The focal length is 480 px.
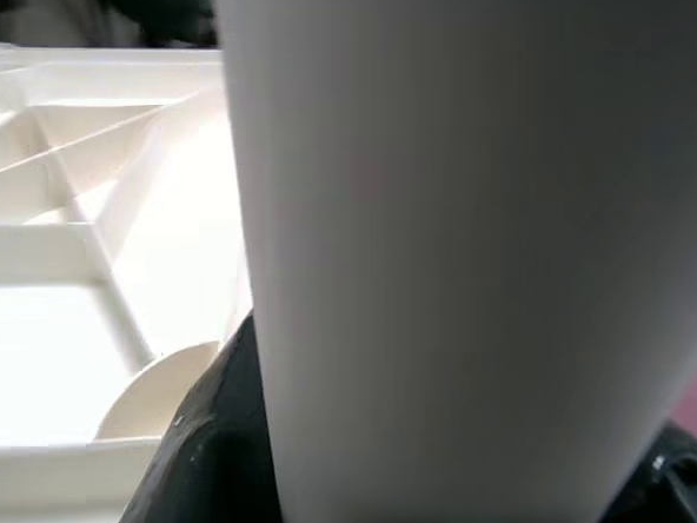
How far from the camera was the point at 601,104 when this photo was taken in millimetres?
43

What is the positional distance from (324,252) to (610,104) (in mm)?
33

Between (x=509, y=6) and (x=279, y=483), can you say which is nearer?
(x=509, y=6)

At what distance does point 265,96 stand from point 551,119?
0.030 metres

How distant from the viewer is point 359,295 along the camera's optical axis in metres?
0.055

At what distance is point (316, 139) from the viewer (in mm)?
50

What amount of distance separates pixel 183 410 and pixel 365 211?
38 millimetres

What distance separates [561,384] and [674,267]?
1.7 cm

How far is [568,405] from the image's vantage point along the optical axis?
5.6cm

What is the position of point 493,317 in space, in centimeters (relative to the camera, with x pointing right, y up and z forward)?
(1.6, -0.6, 5.2)

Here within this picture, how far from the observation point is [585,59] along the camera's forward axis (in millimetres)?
43

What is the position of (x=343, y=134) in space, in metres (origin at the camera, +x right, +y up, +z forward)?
(-0.001, 0.013, 0.048)

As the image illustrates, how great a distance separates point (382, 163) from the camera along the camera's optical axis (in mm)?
48

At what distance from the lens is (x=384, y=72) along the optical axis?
0.046m

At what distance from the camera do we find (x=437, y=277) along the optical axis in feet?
0.169

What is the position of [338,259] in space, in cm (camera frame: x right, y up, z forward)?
(-0.1, 0.0, 5.4)

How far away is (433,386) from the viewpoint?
57 millimetres
